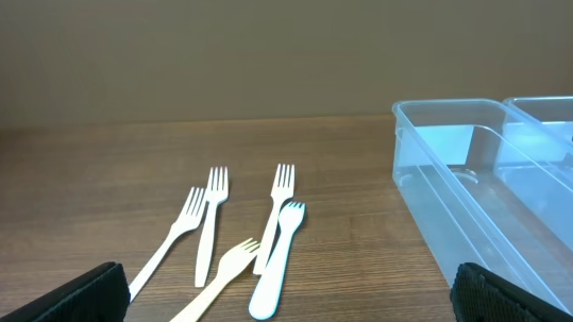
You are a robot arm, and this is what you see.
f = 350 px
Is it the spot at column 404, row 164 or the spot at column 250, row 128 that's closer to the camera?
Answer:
The spot at column 404, row 164
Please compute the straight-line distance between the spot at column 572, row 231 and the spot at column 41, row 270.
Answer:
0.514 m
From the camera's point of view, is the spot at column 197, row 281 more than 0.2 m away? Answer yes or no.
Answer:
Yes
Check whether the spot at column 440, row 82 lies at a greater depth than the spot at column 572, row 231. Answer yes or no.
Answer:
Yes
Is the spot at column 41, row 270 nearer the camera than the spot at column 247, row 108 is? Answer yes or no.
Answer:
Yes
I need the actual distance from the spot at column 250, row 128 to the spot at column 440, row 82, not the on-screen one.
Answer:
0.342 m
